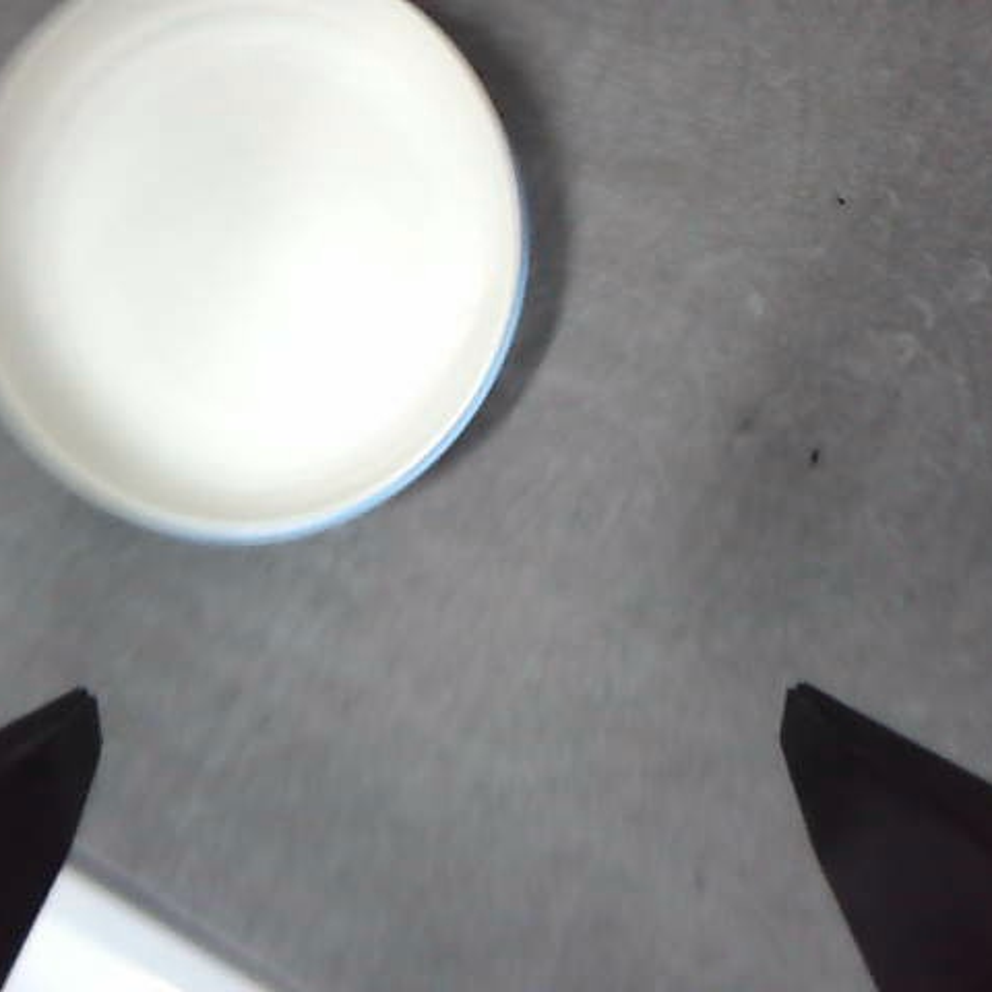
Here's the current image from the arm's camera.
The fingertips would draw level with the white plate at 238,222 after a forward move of 257mm.
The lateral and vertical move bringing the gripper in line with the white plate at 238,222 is 75mm left and 41mm up.
